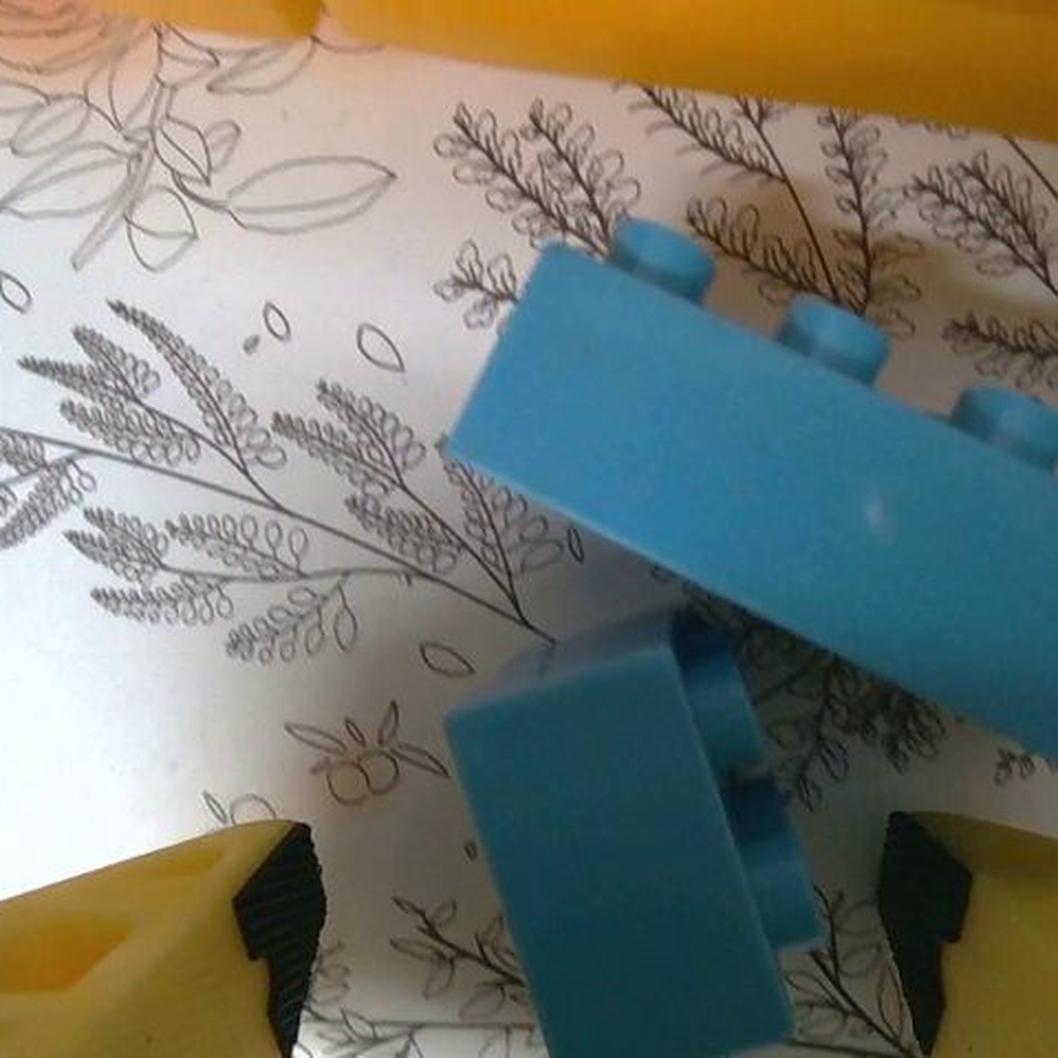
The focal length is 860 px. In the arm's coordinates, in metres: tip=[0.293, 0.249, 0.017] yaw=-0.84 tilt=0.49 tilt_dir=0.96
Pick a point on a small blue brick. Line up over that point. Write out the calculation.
Small blue brick: at (631, 880)
Where the gripper would land: (601, 856)
Offset right in the picture ≈ 0.005 m
Offset up in the picture ≈ 0.007 m, ignoring height (the point only appears below the landing spot because of the viewpoint)
Picture right, in the arm's axes = (cos(yaw), sin(yaw)) = (cos(-0.84), sin(-0.84)) = (0.667, -0.745)
Picture up, in the arm's axes = (-sin(yaw), cos(yaw)) = (0.745, 0.667)
Move = offset right × picture right + offset up × picture up = 0.005 × (0.667, -0.745) + 0.007 × (0.745, 0.667) = (0.009, 0.001) m
Goal = tip + move = (0.293, 0.249) + (0.009, 0.001) = (0.302, 0.250) m
Distance to move = √(0.009² + 0.001²) = 0.009 m
Lined up to begin with (within 0.02 m)? 0.009 < 0.02, so yes
